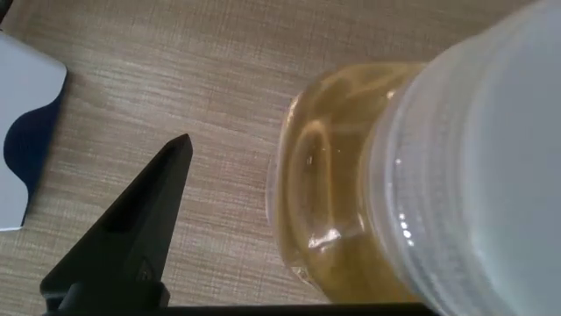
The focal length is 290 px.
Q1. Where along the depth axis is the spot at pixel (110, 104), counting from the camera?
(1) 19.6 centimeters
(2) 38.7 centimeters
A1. 1

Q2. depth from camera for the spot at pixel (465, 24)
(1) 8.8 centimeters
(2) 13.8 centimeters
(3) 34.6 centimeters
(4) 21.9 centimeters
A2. 4

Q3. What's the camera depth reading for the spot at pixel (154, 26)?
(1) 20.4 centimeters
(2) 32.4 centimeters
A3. 1

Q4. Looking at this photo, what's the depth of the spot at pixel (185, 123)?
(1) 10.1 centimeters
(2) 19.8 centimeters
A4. 2

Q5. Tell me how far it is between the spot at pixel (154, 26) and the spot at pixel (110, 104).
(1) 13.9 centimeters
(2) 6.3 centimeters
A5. 2

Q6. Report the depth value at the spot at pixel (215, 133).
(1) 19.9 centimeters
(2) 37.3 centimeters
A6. 1

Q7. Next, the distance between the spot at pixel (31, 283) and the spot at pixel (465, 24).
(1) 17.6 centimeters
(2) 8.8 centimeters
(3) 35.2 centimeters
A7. 3

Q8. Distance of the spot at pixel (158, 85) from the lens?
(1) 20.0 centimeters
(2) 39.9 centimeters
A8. 1

